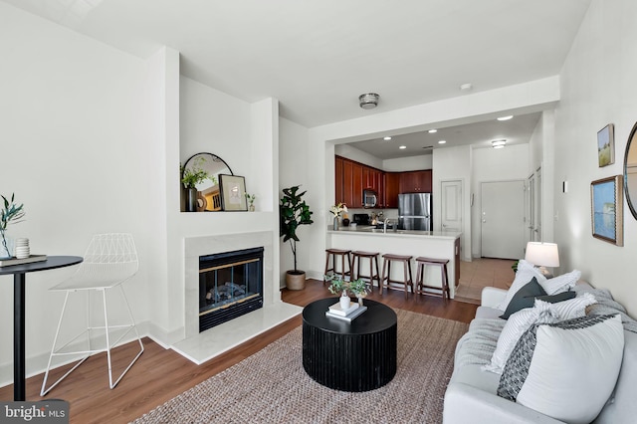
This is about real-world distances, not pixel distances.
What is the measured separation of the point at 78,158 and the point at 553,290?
3.91 meters

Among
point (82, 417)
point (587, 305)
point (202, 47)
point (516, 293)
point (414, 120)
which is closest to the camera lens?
point (587, 305)

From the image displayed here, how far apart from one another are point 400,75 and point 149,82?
2.62 meters

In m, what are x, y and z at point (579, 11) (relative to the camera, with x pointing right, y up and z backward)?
(1.96, 1.51, -2.19)

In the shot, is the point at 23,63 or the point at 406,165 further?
the point at 406,165

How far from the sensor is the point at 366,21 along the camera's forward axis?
2.33 metres

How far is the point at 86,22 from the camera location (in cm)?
241

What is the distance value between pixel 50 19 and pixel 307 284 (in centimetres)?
429

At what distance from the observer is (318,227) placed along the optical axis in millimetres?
5246

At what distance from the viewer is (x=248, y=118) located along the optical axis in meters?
4.11

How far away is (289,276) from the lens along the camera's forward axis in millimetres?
4617

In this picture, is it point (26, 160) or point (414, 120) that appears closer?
point (26, 160)

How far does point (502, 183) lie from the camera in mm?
7027

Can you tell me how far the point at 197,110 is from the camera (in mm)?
3463

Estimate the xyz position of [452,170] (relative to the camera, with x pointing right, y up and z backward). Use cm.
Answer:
(314, 97, -683)

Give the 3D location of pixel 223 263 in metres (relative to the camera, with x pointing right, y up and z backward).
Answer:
(-1.08, -0.58, -3.30)

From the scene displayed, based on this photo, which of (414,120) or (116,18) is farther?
(414,120)

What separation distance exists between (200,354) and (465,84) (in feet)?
13.0

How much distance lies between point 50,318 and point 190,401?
147 centimetres

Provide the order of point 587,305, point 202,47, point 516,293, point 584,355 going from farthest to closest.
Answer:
point 202,47 > point 516,293 > point 587,305 > point 584,355

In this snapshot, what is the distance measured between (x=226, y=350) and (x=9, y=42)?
2990 millimetres

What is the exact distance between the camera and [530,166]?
19.2ft

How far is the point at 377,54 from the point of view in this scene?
281 cm
